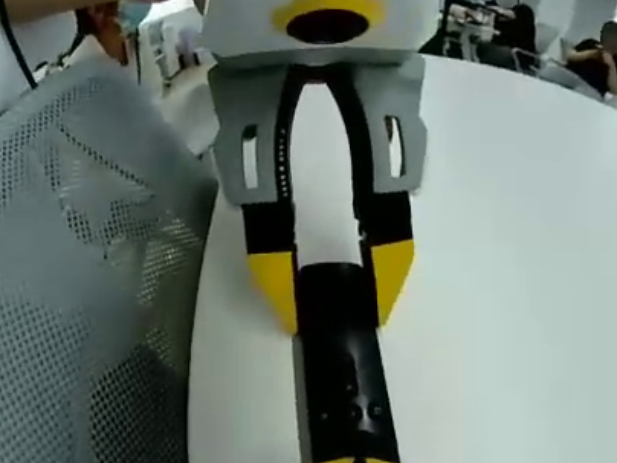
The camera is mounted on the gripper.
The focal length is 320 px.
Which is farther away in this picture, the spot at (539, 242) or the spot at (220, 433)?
The spot at (539, 242).
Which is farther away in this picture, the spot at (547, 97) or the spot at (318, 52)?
The spot at (547, 97).
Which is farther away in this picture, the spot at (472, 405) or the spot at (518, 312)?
The spot at (518, 312).
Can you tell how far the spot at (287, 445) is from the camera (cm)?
Around 12.4 centimeters.
